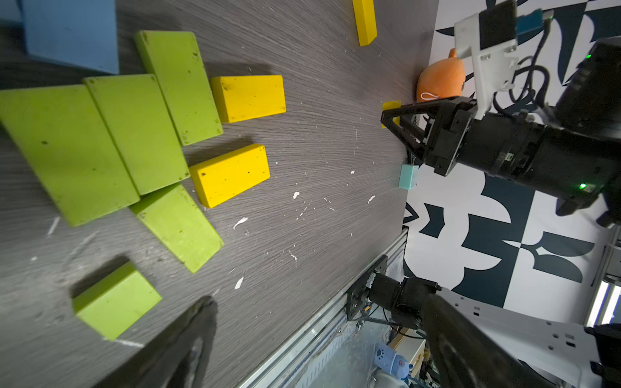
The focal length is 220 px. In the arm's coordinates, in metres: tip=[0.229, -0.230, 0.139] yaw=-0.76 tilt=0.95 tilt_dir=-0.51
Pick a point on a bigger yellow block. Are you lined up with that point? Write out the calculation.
Bigger yellow block: pixel (365, 19)
Going straight down, the gripper lands at: (195, 236)
Offset right in the picture: about 0.243 m
Offset up in the picture: about 0.197 m
Picture right, in the arm's axes = (cos(yaw), sin(yaw)) = (cos(-0.76), sin(-0.76)) = (0.725, -0.689)
Picture up, in the arm's axes = (-sin(yaw), cos(yaw)) = (0.689, 0.725)
Move = offset right * picture right + offset up * picture up = 0.243 * (0.725, -0.689) + 0.197 * (0.689, 0.725) = (0.312, -0.025) m
Goal = tip + move = (0.229, -0.230) + (0.312, -0.025) = (0.541, -0.255) m
Length of the move = sqrt(0.312^2 + (-0.025)^2) = 0.313 m
Lined up (within 0.02 m)? 0.313 >= 0.02, so no
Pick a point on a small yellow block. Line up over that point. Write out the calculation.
Small yellow block: pixel (225, 175)
Going straight down, the gripper lands at: (195, 236)
Offset right in the picture: about 0.027 m
Offset up in the picture: about 0.037 m
Picture right, in the arm's axes = (cos(yaw), sin(yaw)) = (cos(-0.76), sin(-0.76)) = (0.725, -0.689)
Picture up, in the arm's axes = (-sin(yaw), cos(yaw)) = (0.689, 0.725)
Move = offset right * picture right + offset up * picture up = 0.027 * (0.725, -0.689) + 0.037 * (0.689, 0.725) = (0.045, 0.008) m
Goal = tip + move = (0.229, -0.230) + (0.045, 0.008) = (0.274, -0.222) m
Length of the move = sqrt(0.045^2 + 0.008^2) = 0.046 m
Lined up before moving (within 0.02 m)? 0.046 >= 0.02, so no
